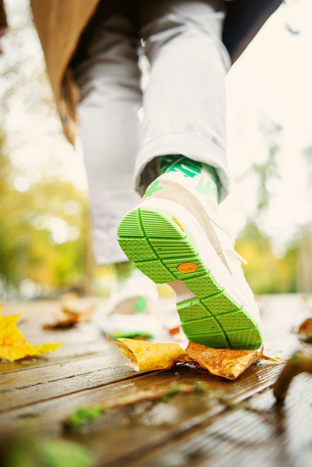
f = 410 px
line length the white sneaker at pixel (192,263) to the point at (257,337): 13.0 cm
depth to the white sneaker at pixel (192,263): 47.5 cm
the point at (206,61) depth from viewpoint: 54.9 cm
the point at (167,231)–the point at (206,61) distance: 24.9 cm
